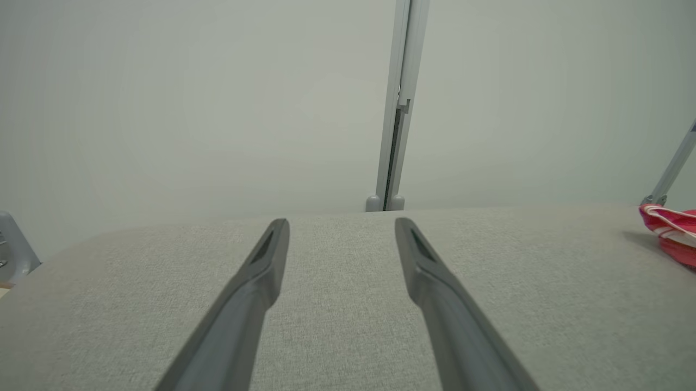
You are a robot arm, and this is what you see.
Query: I need the actual distance from point [614, 48] to point [297, 120], not the on-screen one.
1: 33.3 inches 2: 71.0 inches
Result: 1
Query: Estimate the distance from the camera to point [297, 120].
1: 16.5 inches 2: 7.1 inches 3: 10.8 inches 4: 25.1 inches
Result: 4
Query: If I'm looking through this camera, how far away is point [448, 142]?
1: 28.5 inches 2: 16.4 inches
Result: 1
Query: What's farther from the viewpoint: point [614, 48] or point [520, 210]?
1: point [614, 48] 2: point [520, 210]
Result: 1
Query: how far apart point [448, 142] and point [426, 20]
1: 8.3 inches 2: 16.4 inches 3: 11.7 inches 4: 23.0 inches
Result: 3
Query: How far apart are point [88, 172] and point [520, 210] in real space, point to point?
1: 37.1 inches 2: 13.9 inches 3: 22.7 inches 4: 60.5 inches
Result: 1
Query: Would point [452, 258] be more than 30 inches from the camera in this shot?
1: No 2: Yes
Result: 1
Query: What is the distance between the camera and point [88, 172]?
1: 24.2 inches 2: 16.9 inches 3: 11.8 inches 4: 34.7 inches
Result: 1
